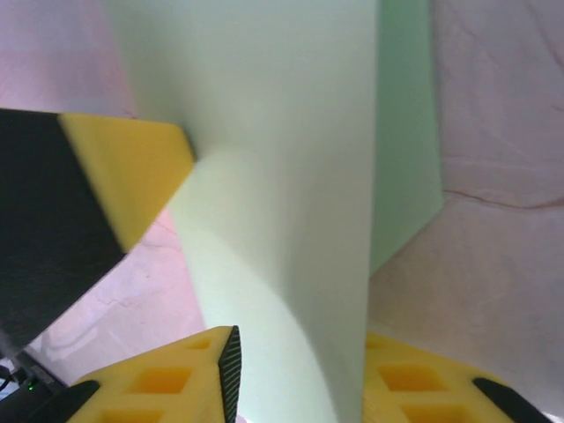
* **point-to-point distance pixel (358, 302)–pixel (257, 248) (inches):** 1.4
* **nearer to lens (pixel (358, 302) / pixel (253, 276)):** pixel (358, 302)
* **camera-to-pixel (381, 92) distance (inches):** 2.9
